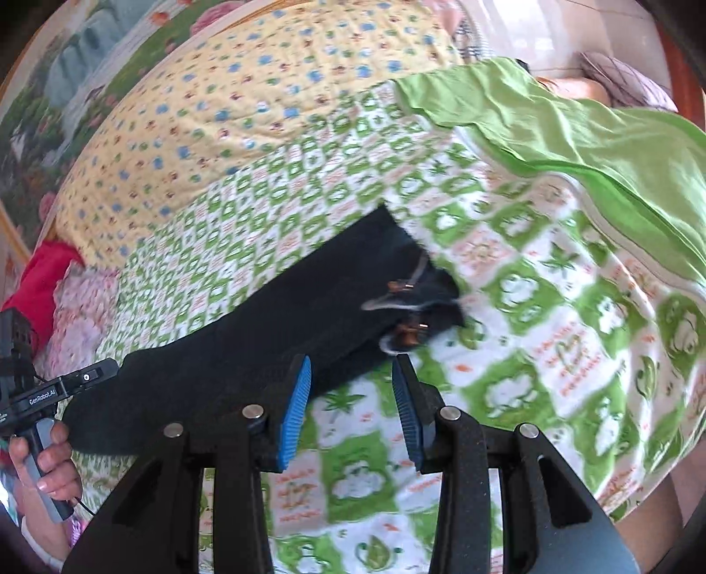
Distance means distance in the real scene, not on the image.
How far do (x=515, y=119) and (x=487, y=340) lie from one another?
0.373m

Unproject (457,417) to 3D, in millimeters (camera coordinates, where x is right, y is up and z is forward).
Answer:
(33, -39, 72)

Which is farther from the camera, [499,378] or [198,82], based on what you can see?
[198,82]

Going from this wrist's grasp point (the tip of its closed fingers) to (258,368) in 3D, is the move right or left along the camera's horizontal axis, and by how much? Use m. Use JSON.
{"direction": "left", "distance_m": 0.073}

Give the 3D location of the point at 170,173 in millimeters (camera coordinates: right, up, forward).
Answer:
(-449, 291, 521)

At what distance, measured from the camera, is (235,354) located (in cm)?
22.3

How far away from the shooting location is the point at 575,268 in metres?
0.126

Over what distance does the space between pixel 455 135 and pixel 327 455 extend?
0.359 meters

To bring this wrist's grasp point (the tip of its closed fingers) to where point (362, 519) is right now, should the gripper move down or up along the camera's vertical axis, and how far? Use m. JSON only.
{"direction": "down", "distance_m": 0.075}

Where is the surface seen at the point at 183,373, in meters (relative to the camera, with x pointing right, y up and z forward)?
(-0.185, -0.092, 0.249)

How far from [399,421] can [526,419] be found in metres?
0.064

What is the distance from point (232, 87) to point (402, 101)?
38.5 centimetres

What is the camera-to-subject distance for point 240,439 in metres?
0.061

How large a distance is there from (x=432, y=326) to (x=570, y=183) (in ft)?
0.546

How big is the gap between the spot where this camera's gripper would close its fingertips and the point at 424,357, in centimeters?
4.3

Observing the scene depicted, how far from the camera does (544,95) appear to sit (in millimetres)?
305

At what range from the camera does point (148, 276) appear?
53.7 centimetres

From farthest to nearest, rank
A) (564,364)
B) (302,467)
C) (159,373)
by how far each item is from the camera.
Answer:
(159,373)
(302,467)
(564,364)

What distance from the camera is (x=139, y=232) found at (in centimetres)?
59.0

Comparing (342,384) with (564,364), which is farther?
(342,384)

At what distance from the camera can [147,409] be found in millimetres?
237

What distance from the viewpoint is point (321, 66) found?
0.465 m

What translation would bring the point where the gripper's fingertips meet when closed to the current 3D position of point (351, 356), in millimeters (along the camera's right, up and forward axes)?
(-1, 0, 21)

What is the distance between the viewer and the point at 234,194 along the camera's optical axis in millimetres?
516

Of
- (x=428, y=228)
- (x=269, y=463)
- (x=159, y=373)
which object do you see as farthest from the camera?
(x=159, y=373)

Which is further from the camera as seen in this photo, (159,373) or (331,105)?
(331,105)
